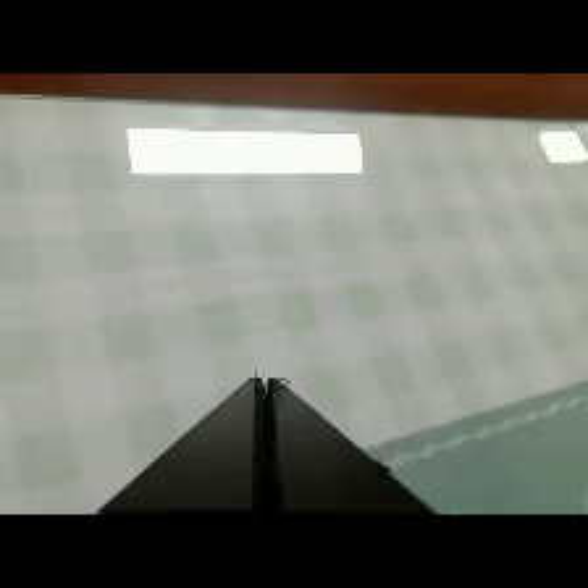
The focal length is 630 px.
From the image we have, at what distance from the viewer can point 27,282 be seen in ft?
1.54

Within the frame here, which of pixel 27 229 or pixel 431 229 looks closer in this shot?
pixel 27 229

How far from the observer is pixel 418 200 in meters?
0.68

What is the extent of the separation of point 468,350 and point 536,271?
15.8 cm

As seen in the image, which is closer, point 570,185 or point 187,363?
point 187,363

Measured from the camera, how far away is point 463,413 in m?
0.59

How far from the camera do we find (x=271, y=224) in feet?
1.91

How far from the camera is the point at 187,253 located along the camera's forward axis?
53.4cm

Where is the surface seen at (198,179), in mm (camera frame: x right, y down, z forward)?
(-68, -112, 567)

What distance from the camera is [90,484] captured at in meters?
0.43

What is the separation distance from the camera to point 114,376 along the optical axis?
46.9 cm

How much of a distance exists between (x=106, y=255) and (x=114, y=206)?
47mm

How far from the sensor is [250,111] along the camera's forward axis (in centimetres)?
62.4

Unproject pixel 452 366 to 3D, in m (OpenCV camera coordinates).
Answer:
(0.171, 0.059, 0.605)

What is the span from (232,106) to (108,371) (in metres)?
0.30

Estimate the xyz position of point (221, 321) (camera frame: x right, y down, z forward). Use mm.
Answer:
(-43, 14, 523)

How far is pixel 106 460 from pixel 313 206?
308mm

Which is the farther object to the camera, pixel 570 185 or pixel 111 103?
pixel 570 185

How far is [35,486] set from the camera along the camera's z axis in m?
0.42

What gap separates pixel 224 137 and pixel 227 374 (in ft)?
0.76

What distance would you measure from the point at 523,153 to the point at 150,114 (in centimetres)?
47.2
